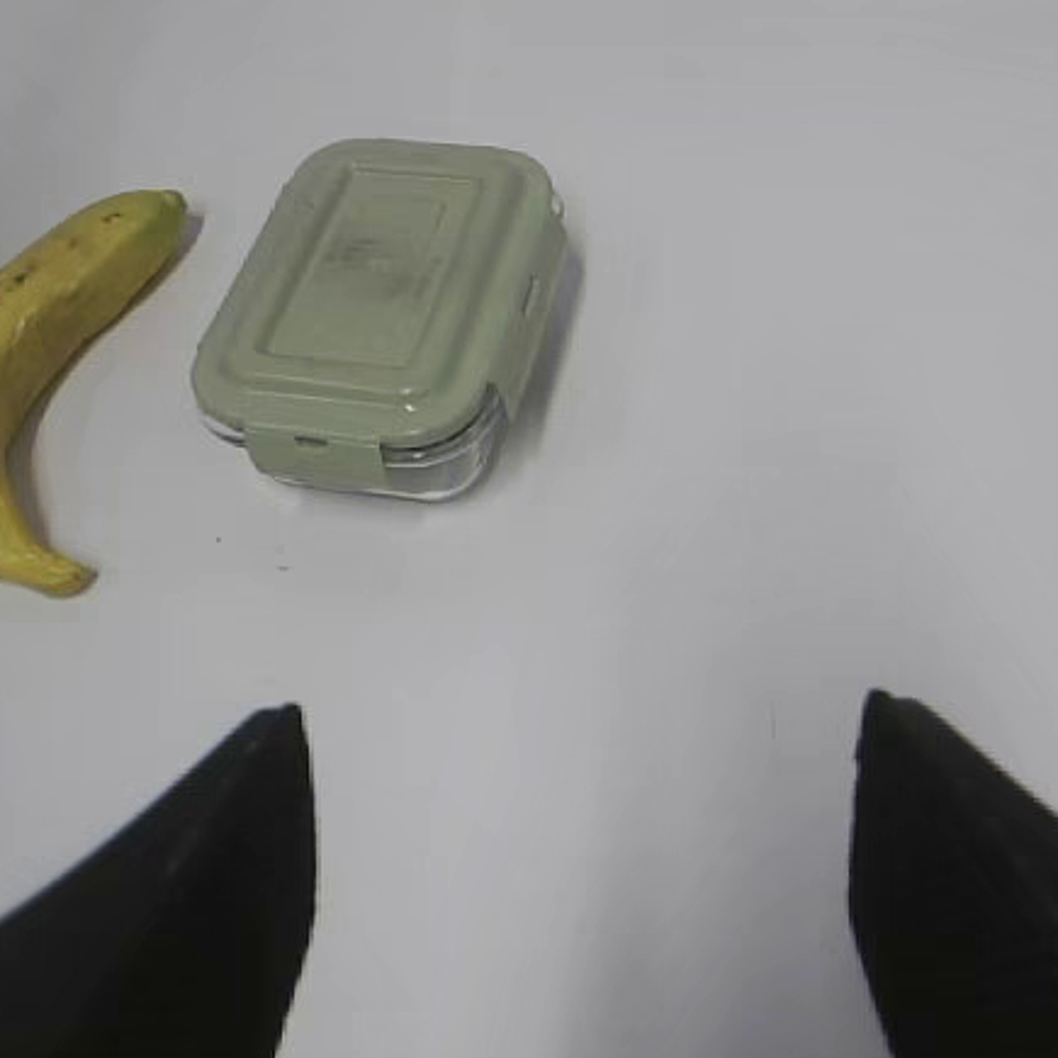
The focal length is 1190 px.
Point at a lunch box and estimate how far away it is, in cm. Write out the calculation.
Location: (380, 317)
Endpoints: (246, 258), (534, 368)
Size in the image = sqrt((534 - 246)^2 + (368 - 258)^2) = 308 px
True size: about 10.8 cm
Distance = focal length * true size / size in the image = 1190 * 10.8 / 308 = 41.7 cm
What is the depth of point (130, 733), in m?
0.382
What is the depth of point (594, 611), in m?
0.396
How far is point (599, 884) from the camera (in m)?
0.344
